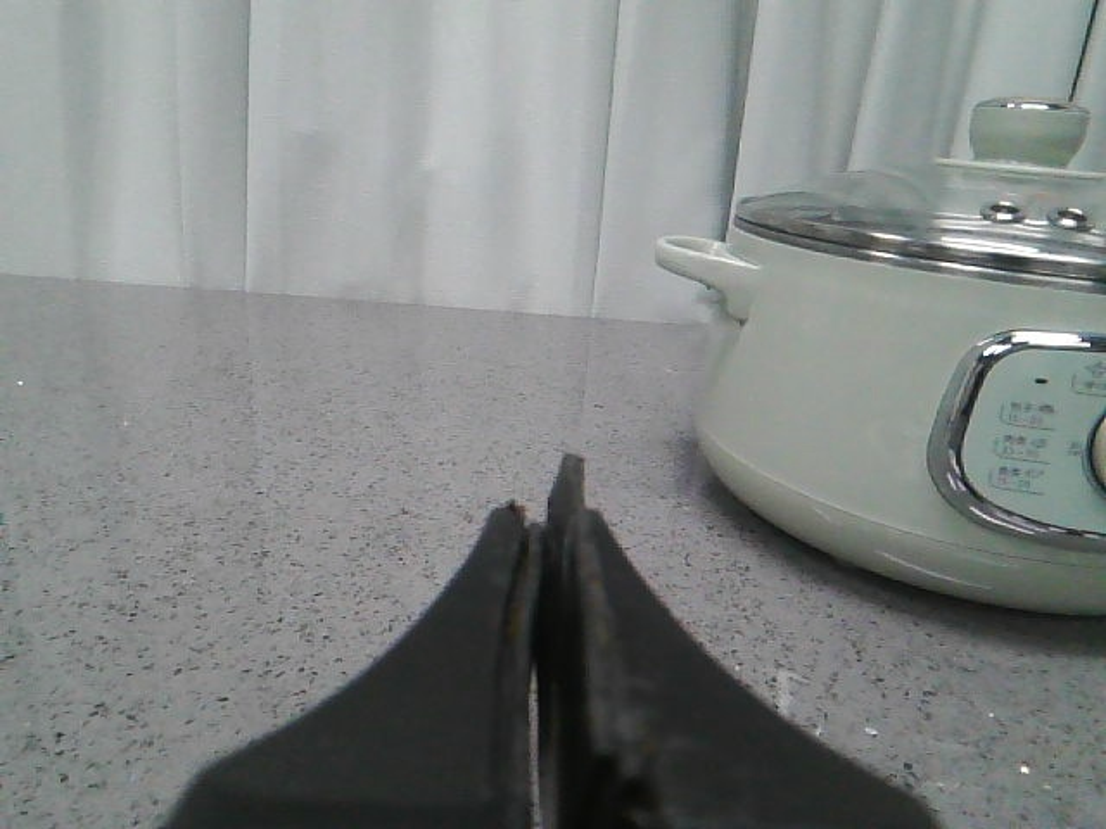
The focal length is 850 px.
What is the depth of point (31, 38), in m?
0.692
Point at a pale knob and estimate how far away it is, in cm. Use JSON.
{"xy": [1030, 130], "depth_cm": 36.0}
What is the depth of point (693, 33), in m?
0.714
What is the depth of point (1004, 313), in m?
0.288
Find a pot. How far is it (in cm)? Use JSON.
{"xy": [897, 432], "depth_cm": 31.0}
